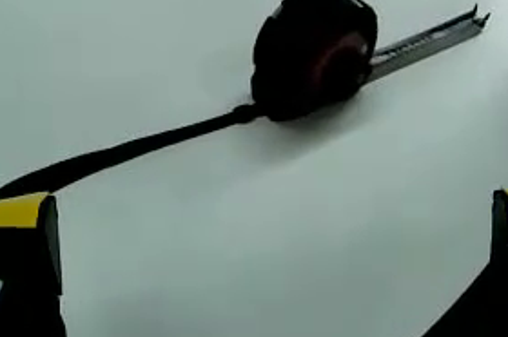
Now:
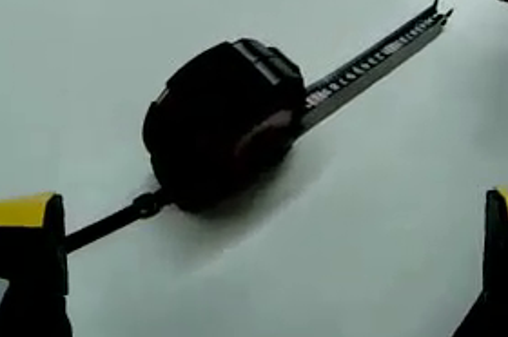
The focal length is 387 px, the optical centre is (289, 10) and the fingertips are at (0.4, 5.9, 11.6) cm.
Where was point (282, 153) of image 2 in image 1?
[352, 90]
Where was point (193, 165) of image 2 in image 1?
[282, 83]
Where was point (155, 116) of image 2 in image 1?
[261, 36]
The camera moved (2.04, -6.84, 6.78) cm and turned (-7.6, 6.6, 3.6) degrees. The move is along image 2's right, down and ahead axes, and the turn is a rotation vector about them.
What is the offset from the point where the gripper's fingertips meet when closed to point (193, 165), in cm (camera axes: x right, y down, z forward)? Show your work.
Same point in image 1: (282, 83)
Lens distortion: too large to triangulate
Depth: about 16.3 cm
Right of the camera: about -4.4 cm
Down from the camera: about 7.1 cm
From the fingertips = (right, down, depth) - fingertips = (-4.4, 7.1, 16.3) - (0.4, 5.9, 11.6) = (-4.8, 1.2, 4.7) cm
Is that point where the fingertips would close? no
